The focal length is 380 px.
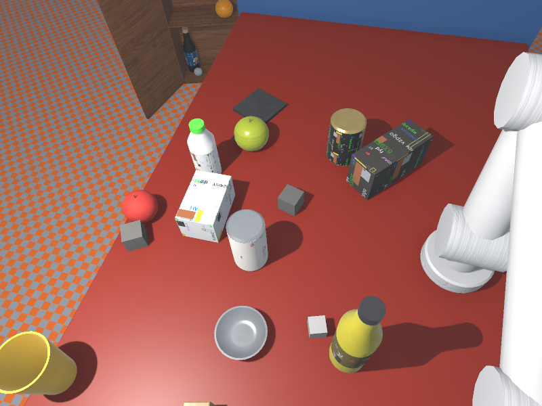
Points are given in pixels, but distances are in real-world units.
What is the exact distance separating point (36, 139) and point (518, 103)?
1.939m

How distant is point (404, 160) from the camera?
0.770 meters

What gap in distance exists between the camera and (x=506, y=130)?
1.653 feet

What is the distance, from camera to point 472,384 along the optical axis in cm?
60.0

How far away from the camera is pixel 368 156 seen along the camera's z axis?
0.753 m

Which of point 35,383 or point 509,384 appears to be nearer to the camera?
point 509,384

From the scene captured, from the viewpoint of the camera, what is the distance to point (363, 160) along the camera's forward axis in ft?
2.452

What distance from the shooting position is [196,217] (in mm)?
712

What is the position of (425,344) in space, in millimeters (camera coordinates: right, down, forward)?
(259, 237, 635)

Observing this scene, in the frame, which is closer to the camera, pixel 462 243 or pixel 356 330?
pixel 356 330

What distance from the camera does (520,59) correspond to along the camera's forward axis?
0.467 metres

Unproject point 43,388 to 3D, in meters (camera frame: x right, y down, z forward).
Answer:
(-0.331, 0.270, 0.554)

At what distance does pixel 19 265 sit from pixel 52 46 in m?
1.421

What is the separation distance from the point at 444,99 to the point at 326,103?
0.969 feet

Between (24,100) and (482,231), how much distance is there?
216.5 centimetres

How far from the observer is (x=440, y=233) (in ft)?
2.158

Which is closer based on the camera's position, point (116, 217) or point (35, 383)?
point (35, 383)
